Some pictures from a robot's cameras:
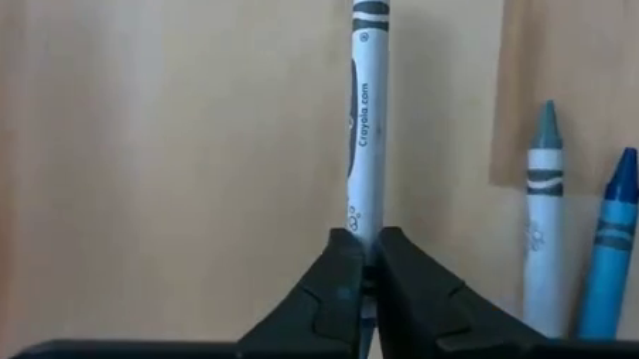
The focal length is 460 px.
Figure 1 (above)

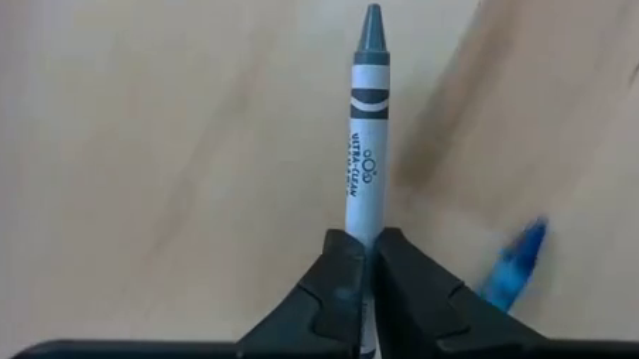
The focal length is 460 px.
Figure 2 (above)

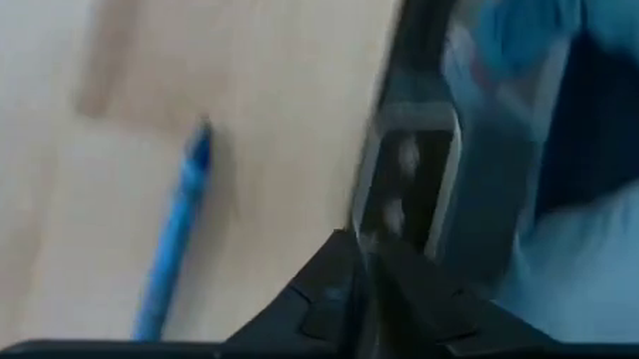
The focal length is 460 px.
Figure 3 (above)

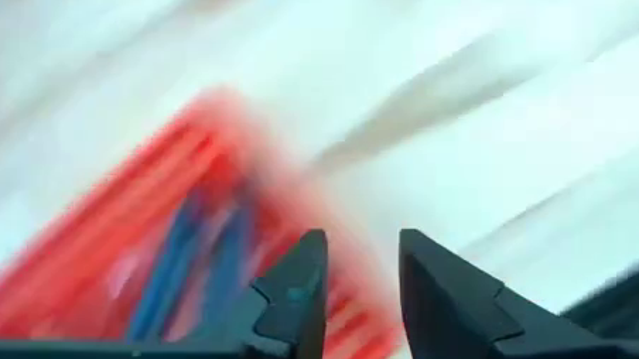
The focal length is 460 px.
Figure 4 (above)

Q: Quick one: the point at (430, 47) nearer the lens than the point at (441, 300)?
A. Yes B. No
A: B.
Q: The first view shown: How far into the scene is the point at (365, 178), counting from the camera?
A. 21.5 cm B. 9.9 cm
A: B.
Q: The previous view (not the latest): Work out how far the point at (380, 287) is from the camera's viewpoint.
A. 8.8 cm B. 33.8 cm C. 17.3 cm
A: A.
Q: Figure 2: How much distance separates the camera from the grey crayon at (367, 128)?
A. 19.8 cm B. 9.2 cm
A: B.
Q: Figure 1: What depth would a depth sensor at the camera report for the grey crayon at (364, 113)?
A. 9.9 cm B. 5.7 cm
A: A.
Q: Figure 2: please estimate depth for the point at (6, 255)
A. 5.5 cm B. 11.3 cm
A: B.
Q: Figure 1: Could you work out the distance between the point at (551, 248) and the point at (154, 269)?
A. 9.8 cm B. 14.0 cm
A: A.
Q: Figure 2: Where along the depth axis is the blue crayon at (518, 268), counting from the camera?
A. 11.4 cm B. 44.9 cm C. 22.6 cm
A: A.
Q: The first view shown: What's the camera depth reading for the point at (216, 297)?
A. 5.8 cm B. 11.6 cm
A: B.
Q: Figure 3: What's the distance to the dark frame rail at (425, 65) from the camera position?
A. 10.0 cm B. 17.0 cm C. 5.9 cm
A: B.
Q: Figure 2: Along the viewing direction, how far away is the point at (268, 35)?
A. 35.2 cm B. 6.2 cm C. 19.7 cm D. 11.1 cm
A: D.
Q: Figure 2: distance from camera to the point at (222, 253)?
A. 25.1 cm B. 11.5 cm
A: B.
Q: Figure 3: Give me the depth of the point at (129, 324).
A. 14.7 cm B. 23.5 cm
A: A.
